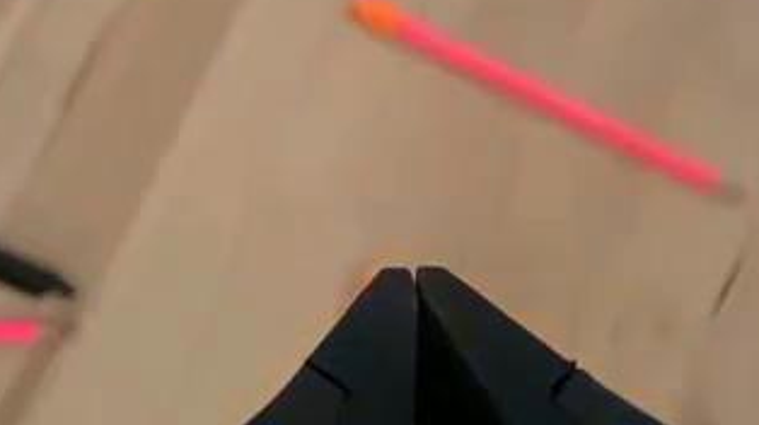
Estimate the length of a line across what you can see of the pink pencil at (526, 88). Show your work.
Real size ≈ 18.8 cm
Endpoints: (353, 2), (740, 195)
Apparent size = sqrt((740 - 353)^2 + (195 - 2)^2) = 432 px
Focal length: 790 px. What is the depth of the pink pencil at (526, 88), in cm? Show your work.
Depth = focal length * real size / apparent size = 790 * 18.8 / 432 = 34.4 cm
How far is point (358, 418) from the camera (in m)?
0.06
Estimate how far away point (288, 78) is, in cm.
34.4
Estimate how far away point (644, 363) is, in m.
0.32
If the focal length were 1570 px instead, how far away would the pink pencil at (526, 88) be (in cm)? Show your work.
Depth = focal length * real size / apparent size = 1570 * 18.8 / 432 = 68.3 cm
